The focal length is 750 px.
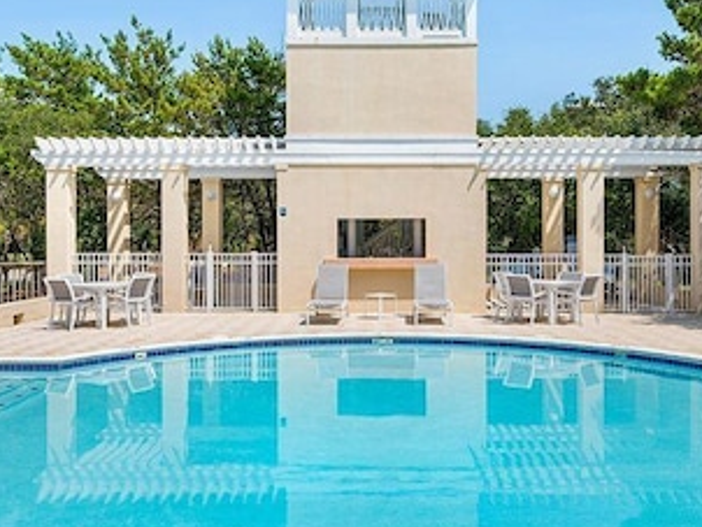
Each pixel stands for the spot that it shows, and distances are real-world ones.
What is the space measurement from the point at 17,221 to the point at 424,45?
650 inches

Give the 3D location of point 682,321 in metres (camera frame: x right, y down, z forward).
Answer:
(6.92, 1.18, 15.52)

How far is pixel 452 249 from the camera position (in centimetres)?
1716

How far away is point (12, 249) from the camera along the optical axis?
96.6ft

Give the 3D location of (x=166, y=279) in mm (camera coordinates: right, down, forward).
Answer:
(-4211, 326, 17453)

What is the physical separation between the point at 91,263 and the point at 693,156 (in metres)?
14.3

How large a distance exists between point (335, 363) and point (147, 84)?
18886mm

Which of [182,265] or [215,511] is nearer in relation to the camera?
[215,511]

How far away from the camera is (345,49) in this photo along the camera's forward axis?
1689cm

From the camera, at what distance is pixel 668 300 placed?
17266mm

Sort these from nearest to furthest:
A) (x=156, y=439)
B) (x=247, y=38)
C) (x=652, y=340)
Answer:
(x=156, y=439) < (x=652, y=340) < (x=247, y=38)

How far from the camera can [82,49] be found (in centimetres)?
2985

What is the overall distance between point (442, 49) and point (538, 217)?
972 centimetres

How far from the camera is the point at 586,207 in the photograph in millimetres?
17083

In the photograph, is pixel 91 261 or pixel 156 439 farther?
pixel 91 261

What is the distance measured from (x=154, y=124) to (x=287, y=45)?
463 inches

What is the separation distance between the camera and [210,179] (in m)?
20.1

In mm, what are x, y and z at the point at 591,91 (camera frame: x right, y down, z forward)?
(10150, -7284, 30776)

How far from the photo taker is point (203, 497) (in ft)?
21.8

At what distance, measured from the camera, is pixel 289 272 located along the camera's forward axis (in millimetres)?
17309

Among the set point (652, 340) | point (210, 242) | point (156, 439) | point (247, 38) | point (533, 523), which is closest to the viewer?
point (533, 523)

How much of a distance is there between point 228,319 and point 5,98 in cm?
1855

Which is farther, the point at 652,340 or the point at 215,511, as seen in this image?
the point at 652,340
